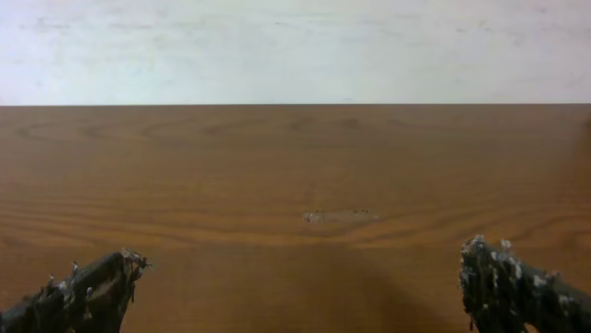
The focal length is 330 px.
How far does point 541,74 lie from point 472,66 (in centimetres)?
12.7

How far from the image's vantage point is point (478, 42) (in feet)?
1.83

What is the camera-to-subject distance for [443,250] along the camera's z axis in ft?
1.05

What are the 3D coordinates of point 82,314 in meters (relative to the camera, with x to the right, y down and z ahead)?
(-0.048, 0.033, 0.073)

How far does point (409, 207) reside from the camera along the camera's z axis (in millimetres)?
373

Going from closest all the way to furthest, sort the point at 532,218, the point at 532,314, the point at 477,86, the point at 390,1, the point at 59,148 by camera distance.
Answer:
1. the point at 532,314
2. the point at 532,218
3. the point at 59,148
4. the point at 390,1
5. the point at 477,86

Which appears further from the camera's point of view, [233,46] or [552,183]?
[233,46]

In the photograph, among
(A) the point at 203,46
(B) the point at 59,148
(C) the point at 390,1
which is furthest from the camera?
(A) the point at 203,46

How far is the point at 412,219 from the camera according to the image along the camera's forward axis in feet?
1.17

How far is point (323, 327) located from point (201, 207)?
0.616ft

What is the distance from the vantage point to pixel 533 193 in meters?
0.40

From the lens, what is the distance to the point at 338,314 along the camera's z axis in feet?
0.87

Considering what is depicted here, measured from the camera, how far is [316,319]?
10.28 inches

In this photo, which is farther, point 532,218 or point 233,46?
point 233,46

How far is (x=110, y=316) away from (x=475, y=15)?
0.63 m

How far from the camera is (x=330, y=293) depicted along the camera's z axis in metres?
0.28

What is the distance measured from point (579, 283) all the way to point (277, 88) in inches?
18.90

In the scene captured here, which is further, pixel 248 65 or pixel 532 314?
pixel 248 65

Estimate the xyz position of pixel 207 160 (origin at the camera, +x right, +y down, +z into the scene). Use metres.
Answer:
(-0.120, -0.008, 0.451)

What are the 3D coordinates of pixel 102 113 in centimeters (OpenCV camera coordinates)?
(-34.3, -9.3, 57.7)

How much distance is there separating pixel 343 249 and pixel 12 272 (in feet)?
1.00

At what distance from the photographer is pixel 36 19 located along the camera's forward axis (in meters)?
0.53

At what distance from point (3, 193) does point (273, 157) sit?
0.33m
